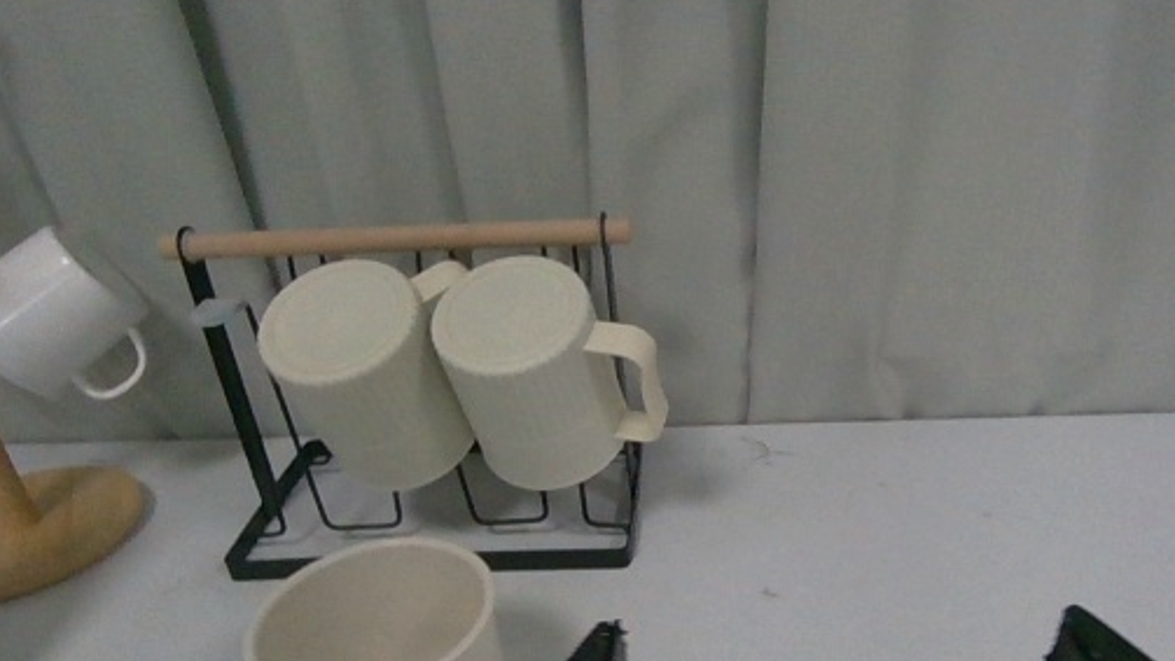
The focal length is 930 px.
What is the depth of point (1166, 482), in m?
0.584
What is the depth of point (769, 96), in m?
0.492
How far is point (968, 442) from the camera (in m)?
0.631
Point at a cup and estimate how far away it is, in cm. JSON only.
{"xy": [524, 349], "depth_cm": 42.0}
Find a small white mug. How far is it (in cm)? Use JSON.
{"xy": [47, 318], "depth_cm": 48.6}
